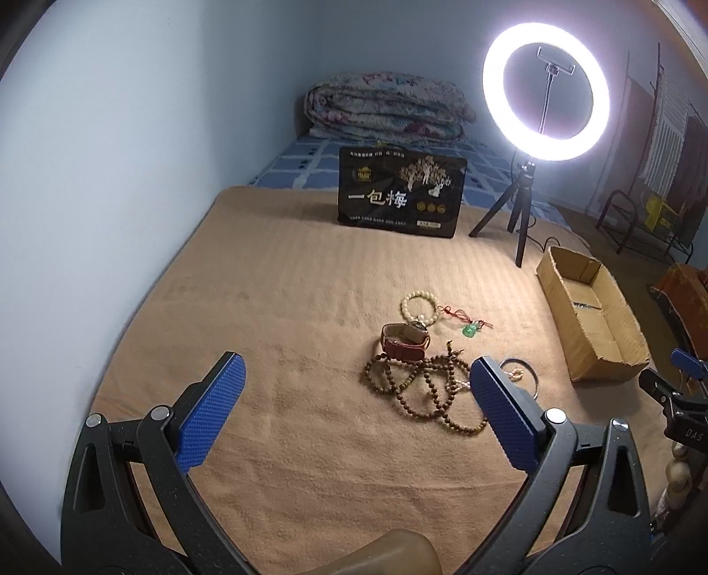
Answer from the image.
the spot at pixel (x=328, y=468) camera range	21.8 centimetres.
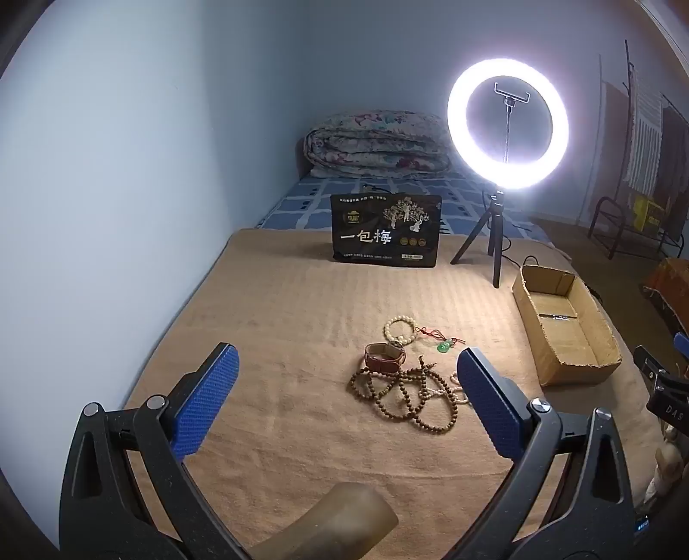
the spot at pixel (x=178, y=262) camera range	47.7 centimetres.
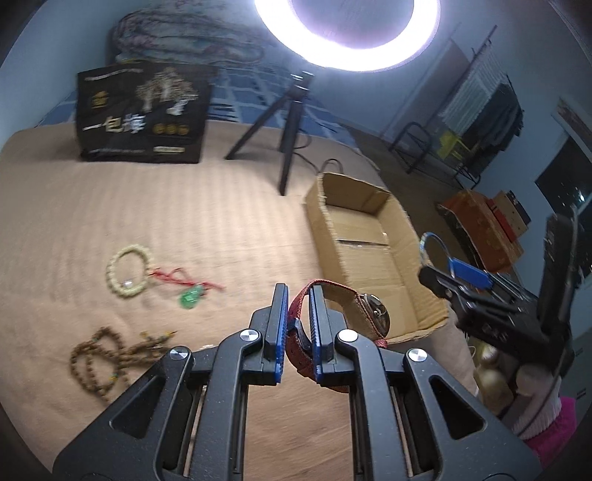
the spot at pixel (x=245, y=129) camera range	45.9 centimetres.
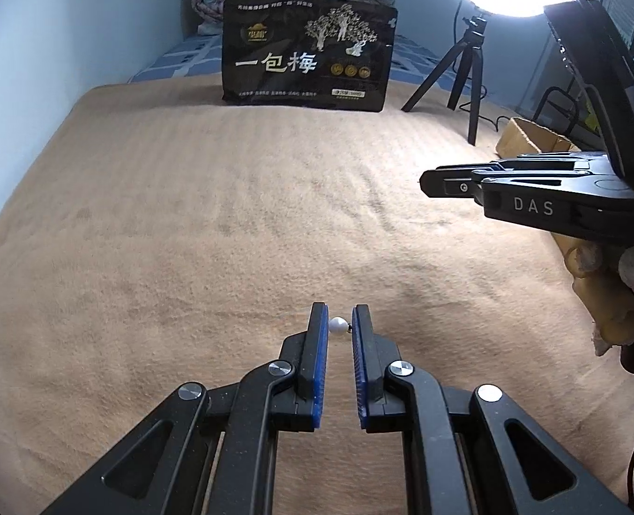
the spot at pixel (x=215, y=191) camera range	23.9 centimetres.
